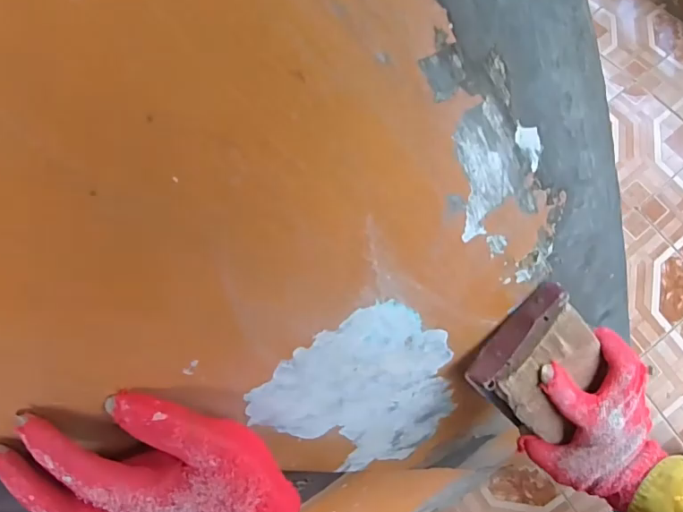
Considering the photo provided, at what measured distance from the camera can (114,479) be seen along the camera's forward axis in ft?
0.691

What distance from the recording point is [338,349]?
0.304 meters

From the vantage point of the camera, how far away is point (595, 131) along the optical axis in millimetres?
280

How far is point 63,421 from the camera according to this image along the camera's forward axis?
0.213 metres

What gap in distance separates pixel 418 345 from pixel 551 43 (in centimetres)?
21.4

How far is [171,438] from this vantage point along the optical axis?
228 millimetres

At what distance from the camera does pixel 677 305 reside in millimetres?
1152

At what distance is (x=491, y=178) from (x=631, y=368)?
228 mm

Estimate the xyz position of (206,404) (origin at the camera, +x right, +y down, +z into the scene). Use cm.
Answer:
(-7.1, 7.6, 27.0)

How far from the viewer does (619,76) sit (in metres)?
1.416

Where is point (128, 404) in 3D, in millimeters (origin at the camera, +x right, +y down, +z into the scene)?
(-95, 64, 222)

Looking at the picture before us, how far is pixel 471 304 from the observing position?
355 mm

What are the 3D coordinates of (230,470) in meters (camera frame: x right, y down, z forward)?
(-0.054, 0.100, 0.242)

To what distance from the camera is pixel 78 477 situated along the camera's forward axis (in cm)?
20.0
